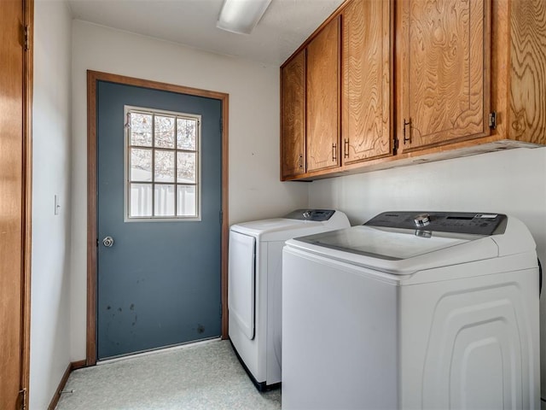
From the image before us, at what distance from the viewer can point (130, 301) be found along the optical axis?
86.4 inches

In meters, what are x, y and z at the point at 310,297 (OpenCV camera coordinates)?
(0.16, 0.39, 1.18)

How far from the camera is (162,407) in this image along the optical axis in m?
1.68

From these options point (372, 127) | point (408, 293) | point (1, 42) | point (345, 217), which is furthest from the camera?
point (345, 217)

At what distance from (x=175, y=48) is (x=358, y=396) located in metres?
2.63

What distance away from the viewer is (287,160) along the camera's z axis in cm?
261

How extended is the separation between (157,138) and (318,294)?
6.03 feet

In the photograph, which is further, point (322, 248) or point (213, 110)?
point (213, 110)

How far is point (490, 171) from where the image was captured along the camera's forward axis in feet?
4.54

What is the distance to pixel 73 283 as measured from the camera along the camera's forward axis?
2.05 meters

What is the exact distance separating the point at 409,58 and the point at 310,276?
116 cm

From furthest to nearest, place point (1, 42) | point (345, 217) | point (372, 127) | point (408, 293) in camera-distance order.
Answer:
1. point (345, 217)
2. point (372, 127)
3. point (1, 42)
4. point (408, 293)

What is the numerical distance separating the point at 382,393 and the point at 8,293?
137cm

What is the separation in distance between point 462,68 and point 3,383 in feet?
7.01

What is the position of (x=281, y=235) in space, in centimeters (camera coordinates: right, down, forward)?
(5, 20, 187)

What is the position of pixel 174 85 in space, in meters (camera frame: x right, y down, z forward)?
(-0.81, -0.98, 2.34)

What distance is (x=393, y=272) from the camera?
823mm

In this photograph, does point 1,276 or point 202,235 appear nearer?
point 1,276

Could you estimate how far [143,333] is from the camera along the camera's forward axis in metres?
2.23

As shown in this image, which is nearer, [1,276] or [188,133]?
[1,276]

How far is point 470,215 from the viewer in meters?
1.26

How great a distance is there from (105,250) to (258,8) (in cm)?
200

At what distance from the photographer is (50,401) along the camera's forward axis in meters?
1.60
